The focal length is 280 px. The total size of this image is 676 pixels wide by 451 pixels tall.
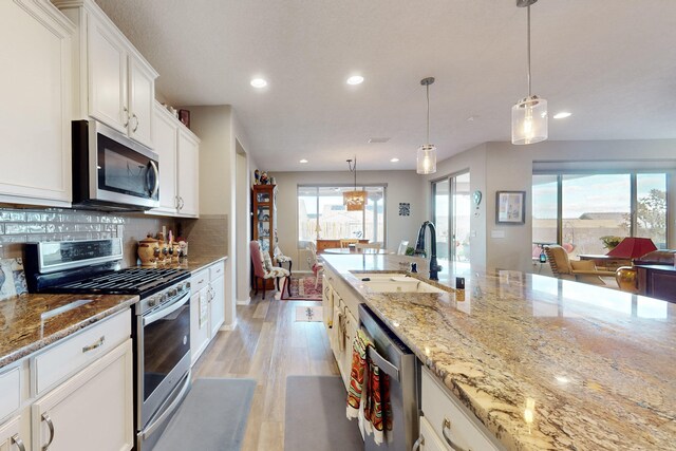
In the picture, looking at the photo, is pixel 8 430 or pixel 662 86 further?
pixel 662 86

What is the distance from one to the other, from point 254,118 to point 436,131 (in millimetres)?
2703

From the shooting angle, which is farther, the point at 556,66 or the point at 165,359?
the point at 556,66

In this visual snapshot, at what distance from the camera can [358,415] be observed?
4.02 ft

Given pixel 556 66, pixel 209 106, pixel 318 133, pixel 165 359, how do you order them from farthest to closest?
pixel 318 133, pixel 209 106, pixel 556 66, pixel 165 359

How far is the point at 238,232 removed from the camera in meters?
4.17

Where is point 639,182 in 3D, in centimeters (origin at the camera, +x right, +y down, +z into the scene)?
(565, -81, 520)

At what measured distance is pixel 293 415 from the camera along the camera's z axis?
183 centimetres

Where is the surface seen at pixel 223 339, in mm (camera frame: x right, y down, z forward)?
(-1215, 1210, 2943)

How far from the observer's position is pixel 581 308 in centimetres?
110

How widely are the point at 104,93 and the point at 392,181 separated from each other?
20.7 feet

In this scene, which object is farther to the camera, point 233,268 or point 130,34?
point 233,268

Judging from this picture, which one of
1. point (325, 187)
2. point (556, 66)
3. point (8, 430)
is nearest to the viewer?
point (8, 430)

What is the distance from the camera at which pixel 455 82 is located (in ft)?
9.14

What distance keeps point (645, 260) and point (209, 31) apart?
4.53 meters

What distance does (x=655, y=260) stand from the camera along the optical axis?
2832mm

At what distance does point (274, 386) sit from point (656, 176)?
738cm

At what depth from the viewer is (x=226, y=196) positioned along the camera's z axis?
127 inches

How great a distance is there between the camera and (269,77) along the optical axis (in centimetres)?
265

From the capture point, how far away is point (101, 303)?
126cm

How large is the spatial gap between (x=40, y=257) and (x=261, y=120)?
111 inches

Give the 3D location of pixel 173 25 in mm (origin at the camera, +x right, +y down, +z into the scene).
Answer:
(-1160, -1410, 1961)

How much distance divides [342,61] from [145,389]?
8.76 feet
